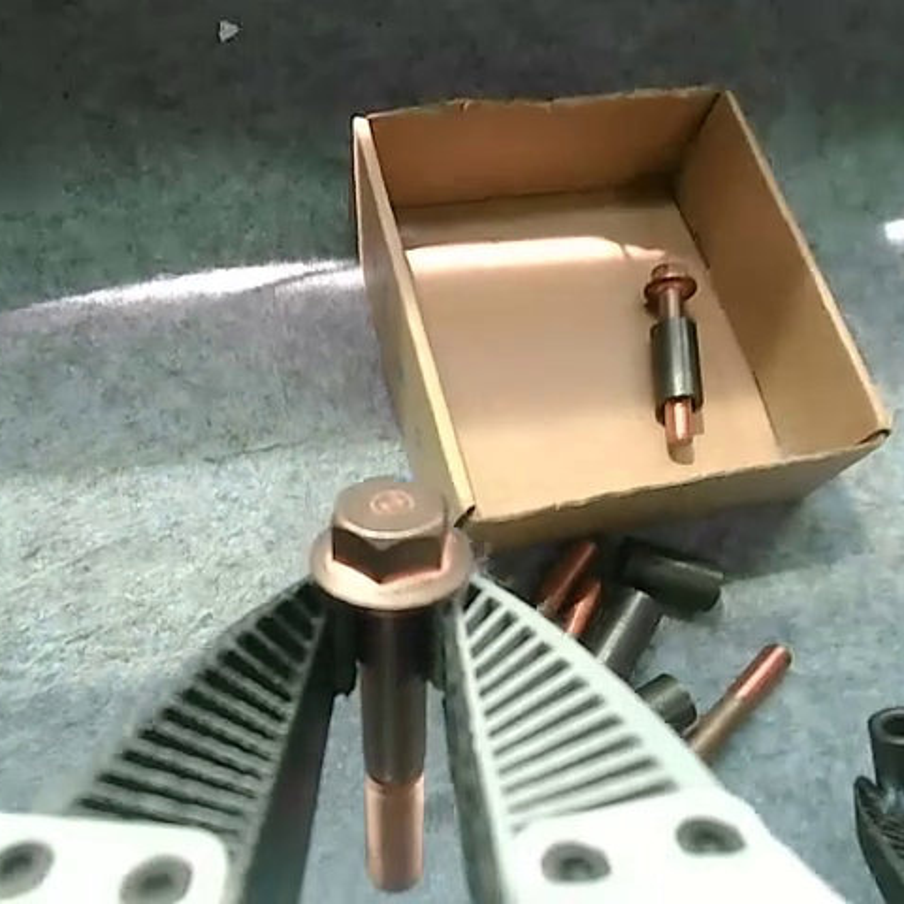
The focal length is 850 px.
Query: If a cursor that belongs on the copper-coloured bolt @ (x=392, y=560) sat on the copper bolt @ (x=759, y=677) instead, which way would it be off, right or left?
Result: Right.
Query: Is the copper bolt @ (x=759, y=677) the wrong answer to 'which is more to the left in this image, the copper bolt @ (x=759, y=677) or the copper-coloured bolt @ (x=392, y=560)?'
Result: Yes.
